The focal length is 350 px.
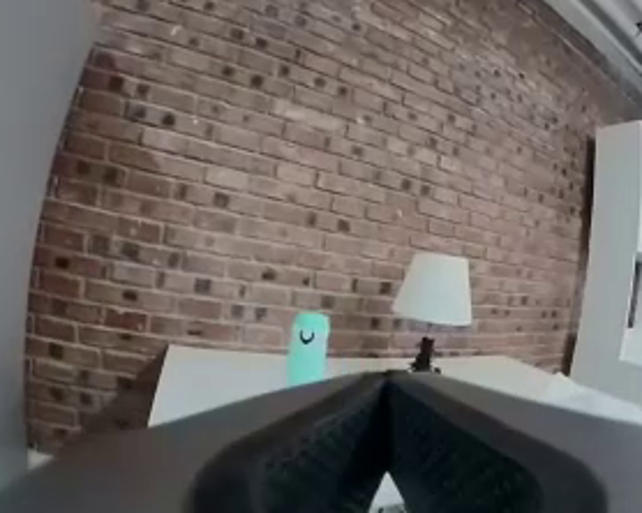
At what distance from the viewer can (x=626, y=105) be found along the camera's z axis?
1.644 m

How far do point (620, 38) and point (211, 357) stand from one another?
2564mm

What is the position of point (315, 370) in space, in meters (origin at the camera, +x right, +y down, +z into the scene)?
(-0.012, 0.186, 0.566)

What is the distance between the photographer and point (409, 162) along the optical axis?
109.0 cm

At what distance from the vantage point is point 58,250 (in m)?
0.787

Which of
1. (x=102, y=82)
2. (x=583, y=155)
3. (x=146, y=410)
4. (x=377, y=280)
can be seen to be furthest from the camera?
(x=583, y=155)

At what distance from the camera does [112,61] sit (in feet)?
2.519

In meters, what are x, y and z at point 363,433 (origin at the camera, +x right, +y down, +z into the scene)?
(0.011, 0.053, 0.099)

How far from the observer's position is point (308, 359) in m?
0.560

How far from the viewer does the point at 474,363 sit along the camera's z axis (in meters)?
1.145

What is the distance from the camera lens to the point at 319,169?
991mm

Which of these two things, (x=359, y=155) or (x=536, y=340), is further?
(x=536, y=340)

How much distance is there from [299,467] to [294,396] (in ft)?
0.080

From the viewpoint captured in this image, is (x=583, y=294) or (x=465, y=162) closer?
(x=465, y=162)

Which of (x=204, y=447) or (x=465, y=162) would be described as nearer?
(x=204, y=447)

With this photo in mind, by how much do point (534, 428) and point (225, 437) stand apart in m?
0.070

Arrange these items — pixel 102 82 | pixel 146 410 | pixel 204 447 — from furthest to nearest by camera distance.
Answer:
pixel 146 410
pixel 102 82
pixel 204 447

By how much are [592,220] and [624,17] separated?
1.155 meters

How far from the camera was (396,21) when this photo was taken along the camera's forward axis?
1.019 metres

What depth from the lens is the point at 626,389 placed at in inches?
45.92

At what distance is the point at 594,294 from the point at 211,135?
174.8 cm

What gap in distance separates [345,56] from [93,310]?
3.293 feet

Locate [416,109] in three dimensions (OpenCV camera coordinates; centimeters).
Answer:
(31.8, -49.8, 107.9)
